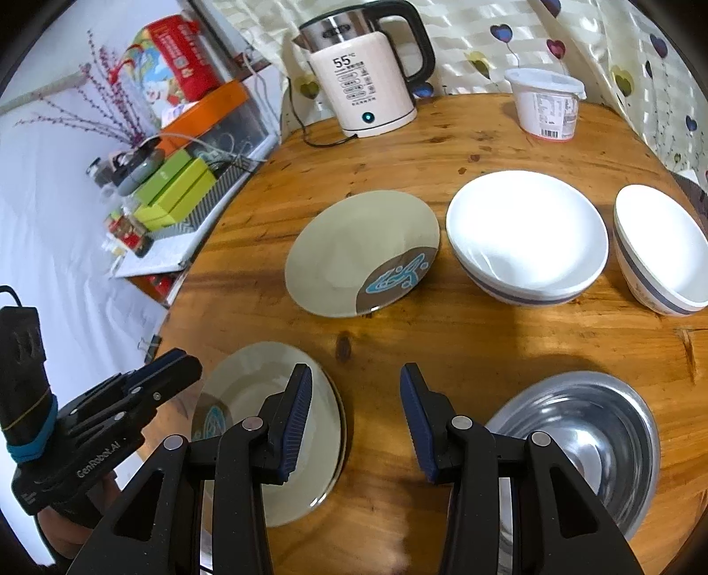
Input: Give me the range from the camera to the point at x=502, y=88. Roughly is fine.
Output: ~37 centimetres
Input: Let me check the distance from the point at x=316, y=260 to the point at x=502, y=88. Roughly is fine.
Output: ~54 centimetres
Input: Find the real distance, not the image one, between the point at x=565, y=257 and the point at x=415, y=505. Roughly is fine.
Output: ~20 centimetres
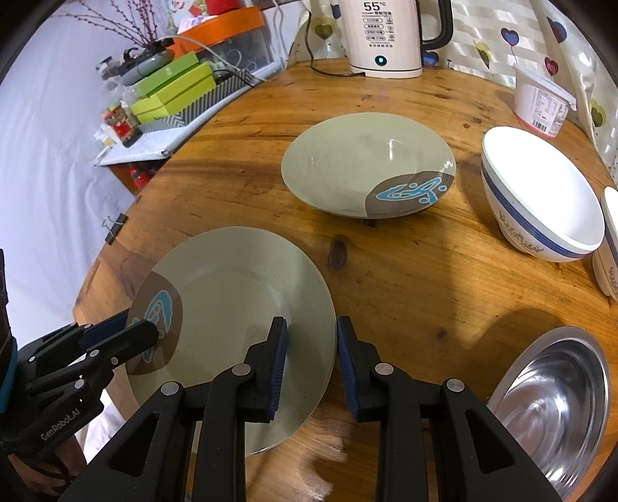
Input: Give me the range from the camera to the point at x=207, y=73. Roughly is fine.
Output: ~38 centimetres
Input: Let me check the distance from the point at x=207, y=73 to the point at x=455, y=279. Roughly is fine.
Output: ~61 centimetres
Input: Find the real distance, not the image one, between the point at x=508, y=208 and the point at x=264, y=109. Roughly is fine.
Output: ~36 centimetres
